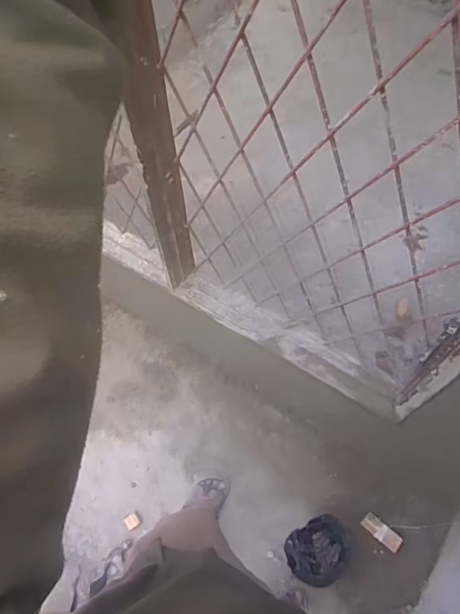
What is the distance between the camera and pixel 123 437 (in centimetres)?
161.2

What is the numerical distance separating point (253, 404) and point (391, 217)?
1083 millimetres

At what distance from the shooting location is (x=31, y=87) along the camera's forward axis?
9.4 cm

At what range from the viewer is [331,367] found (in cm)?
126.3

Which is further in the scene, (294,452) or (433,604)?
(294,452)

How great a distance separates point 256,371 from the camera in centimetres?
173.6

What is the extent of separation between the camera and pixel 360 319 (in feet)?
5.129

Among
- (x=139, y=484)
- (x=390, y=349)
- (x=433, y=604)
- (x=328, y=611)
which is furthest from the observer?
(x=390, y=349)

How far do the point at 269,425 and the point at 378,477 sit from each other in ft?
1.336

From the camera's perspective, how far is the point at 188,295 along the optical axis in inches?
55.38

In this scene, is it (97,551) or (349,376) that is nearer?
(349,376)

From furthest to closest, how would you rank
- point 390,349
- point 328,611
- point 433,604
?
point 390,349 > point 328,611 > point 433,604

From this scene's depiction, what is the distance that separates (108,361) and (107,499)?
0.499m

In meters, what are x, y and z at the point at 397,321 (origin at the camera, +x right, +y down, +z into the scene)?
(0.677, 0.058, 1.813)

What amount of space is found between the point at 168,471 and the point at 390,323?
103.8 centimetres

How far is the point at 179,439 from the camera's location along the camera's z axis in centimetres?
161.5

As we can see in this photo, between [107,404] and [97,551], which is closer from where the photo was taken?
[97,551]

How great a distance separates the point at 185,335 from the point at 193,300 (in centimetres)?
43.5

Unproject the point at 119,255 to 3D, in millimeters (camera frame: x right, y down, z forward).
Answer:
(-369, -173, 1502)

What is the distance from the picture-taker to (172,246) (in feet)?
4.062

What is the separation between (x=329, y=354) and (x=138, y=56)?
0.891 m

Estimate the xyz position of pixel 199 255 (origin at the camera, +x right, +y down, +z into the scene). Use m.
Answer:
(-0.090, -0.154, 1.334)

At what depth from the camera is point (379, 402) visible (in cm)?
121.8
